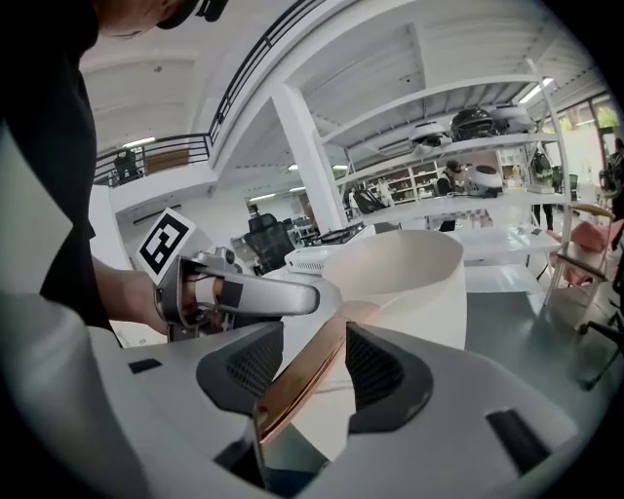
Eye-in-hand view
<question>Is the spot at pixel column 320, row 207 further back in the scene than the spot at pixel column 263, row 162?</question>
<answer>No</answer>
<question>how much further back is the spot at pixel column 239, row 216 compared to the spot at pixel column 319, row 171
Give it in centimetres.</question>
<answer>300</answer>
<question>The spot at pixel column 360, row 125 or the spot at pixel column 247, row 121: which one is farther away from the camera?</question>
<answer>spot at pixel column 247, row 121</answer>
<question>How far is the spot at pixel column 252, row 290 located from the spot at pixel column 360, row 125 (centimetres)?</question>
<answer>143</answer>
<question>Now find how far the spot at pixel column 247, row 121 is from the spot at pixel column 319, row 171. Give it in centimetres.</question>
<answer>133</answer>
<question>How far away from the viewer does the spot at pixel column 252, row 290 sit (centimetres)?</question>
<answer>10</answer>
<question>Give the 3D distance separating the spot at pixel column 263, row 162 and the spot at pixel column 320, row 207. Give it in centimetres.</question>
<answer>296</answer>
